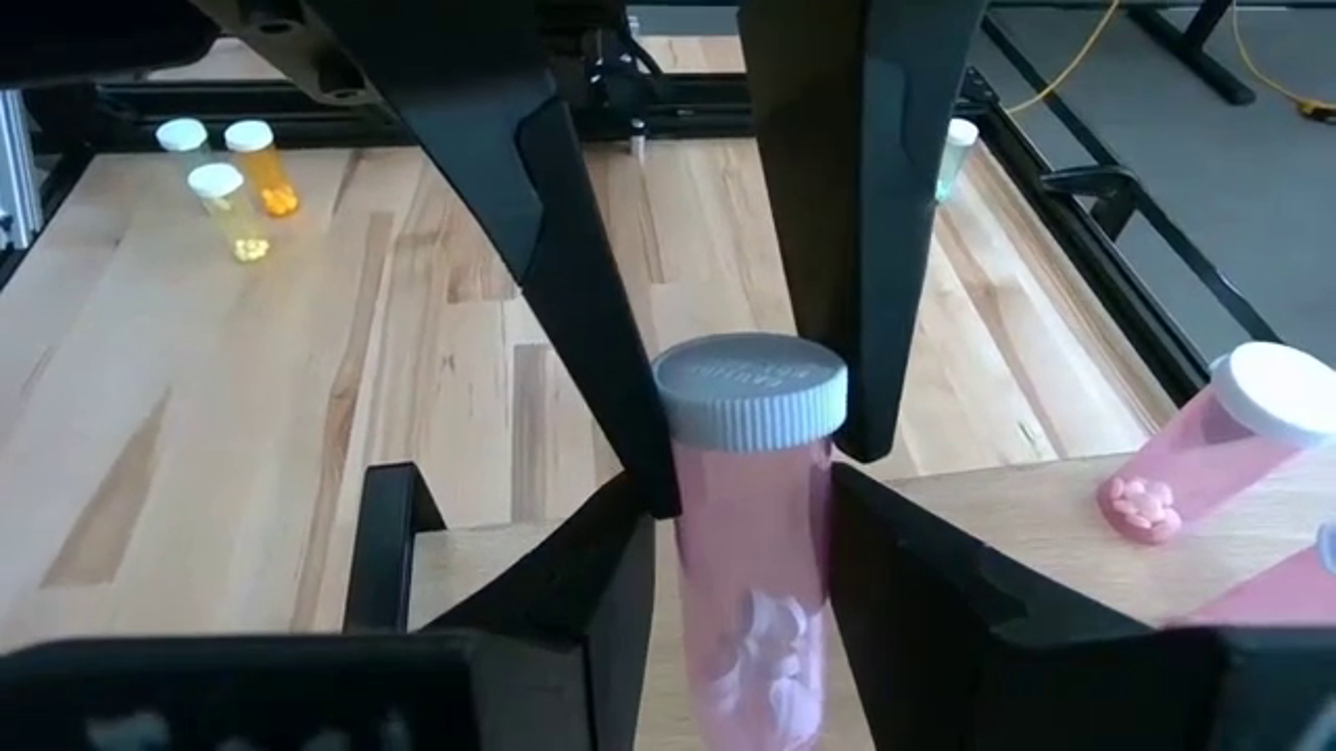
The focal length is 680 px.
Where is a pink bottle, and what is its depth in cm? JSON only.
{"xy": [1259, 416], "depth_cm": 14.9}
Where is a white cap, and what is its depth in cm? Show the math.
Pixel: (754, 386)
Opposite edges: (660, 393), (846, 393)
Span in the image = 846 - 660 = 186 px
Real span ≈ 2.4 cm
Depth = focal length × real span / span in the image = 680 × 2.4 / 186 = 8.8 cm
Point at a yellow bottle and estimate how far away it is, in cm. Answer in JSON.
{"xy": [247, 136], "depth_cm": 43.8}
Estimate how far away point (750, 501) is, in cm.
9.1
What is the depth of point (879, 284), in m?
0.093
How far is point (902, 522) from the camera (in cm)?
8.1
